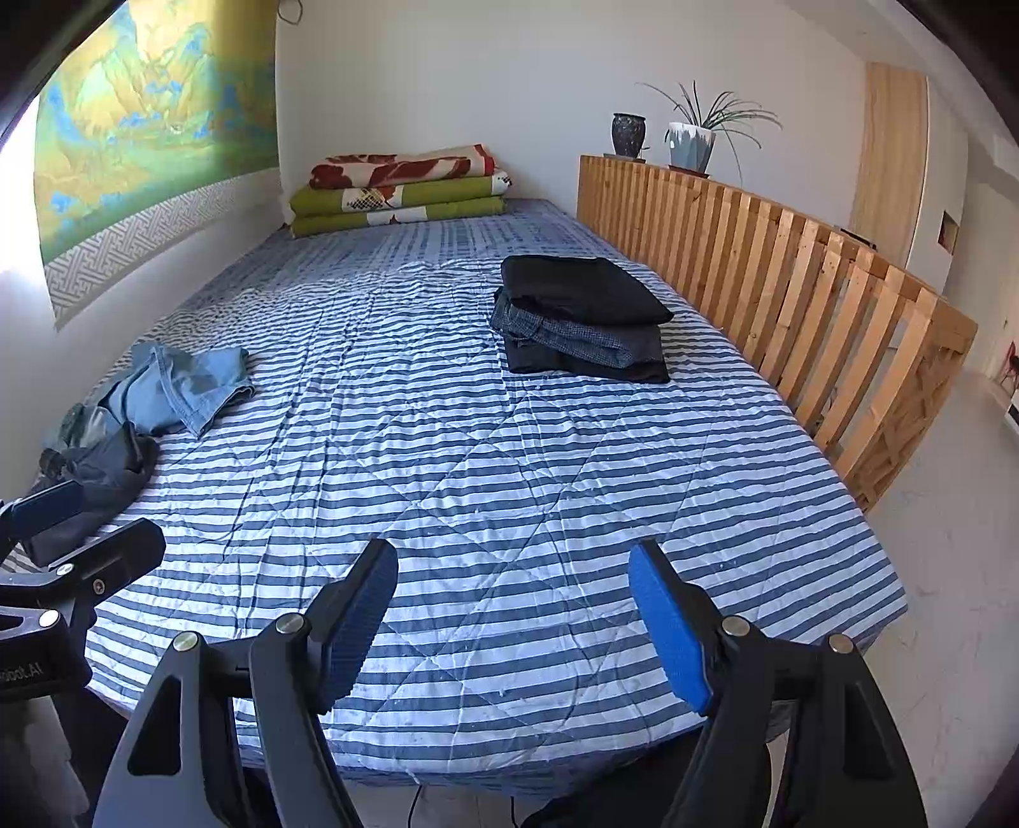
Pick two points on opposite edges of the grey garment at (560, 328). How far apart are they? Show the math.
Real size ≈ 23.0 cm
Opposite edges: (492, 312), (661, 353)
Size in the image = √((661 − 492)² + (353 − 312)²) = 174 px
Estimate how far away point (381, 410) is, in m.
0.453
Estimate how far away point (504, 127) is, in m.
1.494
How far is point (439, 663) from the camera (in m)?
0.248
